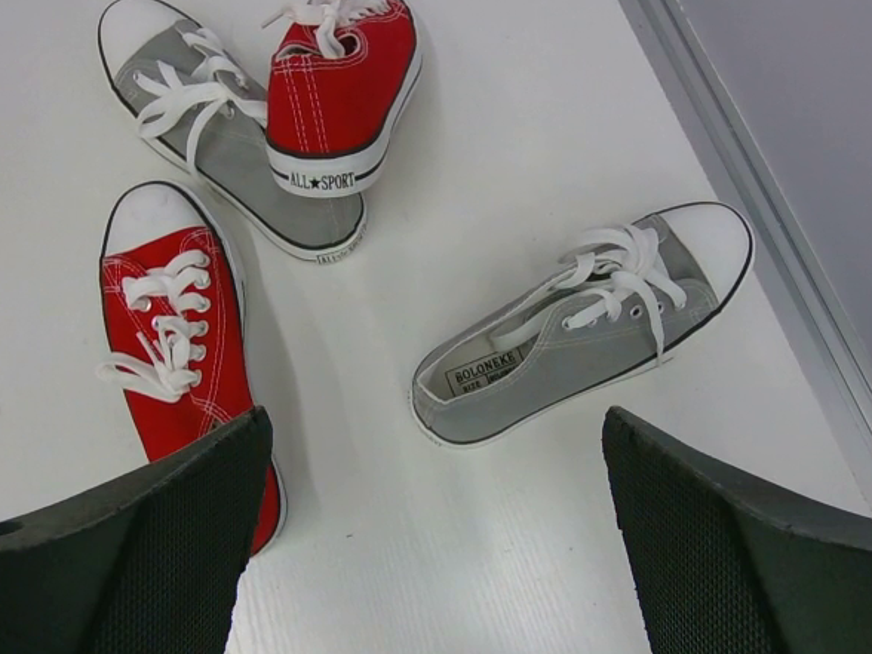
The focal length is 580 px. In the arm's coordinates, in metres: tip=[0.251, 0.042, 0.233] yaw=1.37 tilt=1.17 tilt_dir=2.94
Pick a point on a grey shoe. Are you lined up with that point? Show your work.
Grey shoe: at (221, 132)
Going straight down, the gripper lands at: (434, 481)
Error right in the picture ≈ -0.137 m
Error up in the picture ≈ 0.218 m
Picture right, in the arm's axes = (cos(yaw), sin(yaw)) = (cos(1.37), sin(1.37)) = (0.199, 0.980)
Picture up, in the arm's axes = (-sin(yaw), cos(yaw)) = (-0.980, 0.199)
Move = error right × picture right + error up × picture up = -0.137 × (0.199, 0.980) + 0.218 × (-0.980, 0.199) = (-0.241, -0.091) m
Target = tip + move = (0.251, 0.042) + (-0.241, -0.091) = (0.010, -0.049) m
Distance to move = √((-0.241)² + (-0.091)²) = 0.258 m
Lined up (within 0.02 m)? 0.258 ≥ 0.02, so no
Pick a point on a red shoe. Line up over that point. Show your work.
Red shoe: at (177, 340)
Going straight down, the gripper lands at: (434, 481)
Error right in the picture ≈ -0.151 m
Error up in the picture ≈ 0.079 m
Picture right, in the arm's axes = (cos(yaw), sin(yaw)) = (cos(1.37), sin(1.37)) = (0.199, 0.980)
Picture up, in the arm's axes = (-sin(yaw), cos(yaw)) = (-0.980, 0.199)
Move = error right × picture right + error up × picture up = -0.151 × (0.199, 0.980) + 0.079 × (-0.980, 0.199) = (-0.107, -0.132) m
Target = tip + move = (0.251, 0.042) + (-0.107, -0.132) = (0.144, -0.090) m
Distance to move = √((-0.107)² + (-0.132)²) = 0.170 m
Lined up already (within 0.02 m)? 0.170 ≥ 0.02, so no
